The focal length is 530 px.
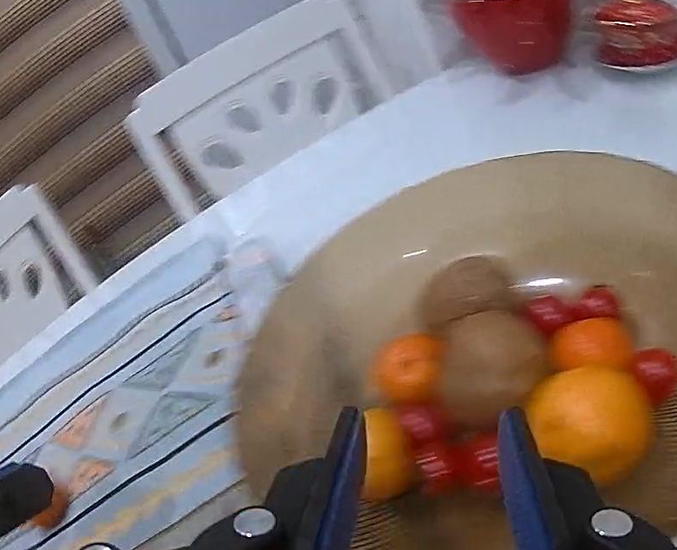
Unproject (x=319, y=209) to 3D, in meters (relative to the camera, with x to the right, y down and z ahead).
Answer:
(-0.020, -0.067, 0.547)

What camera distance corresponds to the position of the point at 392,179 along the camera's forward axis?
0.528 meters

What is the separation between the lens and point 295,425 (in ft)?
0.927

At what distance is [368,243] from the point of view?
34.5 cm

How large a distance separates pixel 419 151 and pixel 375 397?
0.320m

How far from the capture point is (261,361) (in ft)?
0.973

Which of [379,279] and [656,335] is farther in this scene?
[379,279]

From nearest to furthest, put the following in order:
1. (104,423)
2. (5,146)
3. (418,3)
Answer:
1. (104,423)
2. (418,3)
3. (5,146)

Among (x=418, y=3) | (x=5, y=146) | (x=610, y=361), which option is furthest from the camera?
(x=5, y=146)

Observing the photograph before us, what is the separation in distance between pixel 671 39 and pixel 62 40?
179.6cm

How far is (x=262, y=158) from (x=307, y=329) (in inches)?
20.00

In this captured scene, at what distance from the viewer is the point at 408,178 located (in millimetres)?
518

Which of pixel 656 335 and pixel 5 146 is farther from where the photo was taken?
pixel 5 146

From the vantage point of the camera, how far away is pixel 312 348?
12.65 inches

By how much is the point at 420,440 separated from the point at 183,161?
624 mm

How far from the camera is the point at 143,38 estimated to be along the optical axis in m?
1.068

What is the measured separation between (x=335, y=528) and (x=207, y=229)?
1.936ft

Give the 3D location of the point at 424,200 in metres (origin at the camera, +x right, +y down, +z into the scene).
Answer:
(0.055, -0.049, 0.345)

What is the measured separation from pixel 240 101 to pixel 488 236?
535 millimetres

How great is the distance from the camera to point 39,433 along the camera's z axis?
452 millimetres

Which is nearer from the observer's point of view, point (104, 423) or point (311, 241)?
point (104, 423)

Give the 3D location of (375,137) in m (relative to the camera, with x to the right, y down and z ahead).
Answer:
(0.042, -0.167, 0.631)

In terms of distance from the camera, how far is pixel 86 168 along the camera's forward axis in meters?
1.769
